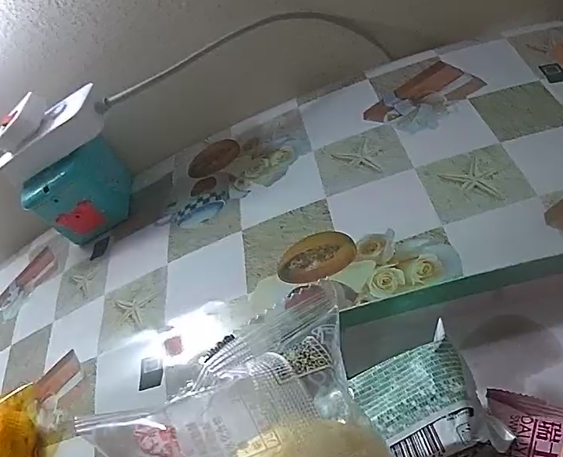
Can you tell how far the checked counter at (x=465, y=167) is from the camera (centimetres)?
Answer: roughly 31.4 centimetres
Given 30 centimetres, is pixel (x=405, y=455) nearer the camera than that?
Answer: yes
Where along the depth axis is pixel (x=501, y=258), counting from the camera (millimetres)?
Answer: roughly 256 millimetres
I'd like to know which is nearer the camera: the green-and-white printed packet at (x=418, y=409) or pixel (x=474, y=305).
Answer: the green-and-white printed packet at (x=418, y=409)
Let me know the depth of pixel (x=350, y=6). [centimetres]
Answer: roughly 39.7 centimetres
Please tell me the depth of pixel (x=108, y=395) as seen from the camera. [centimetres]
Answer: roughly 31.2 centimetres
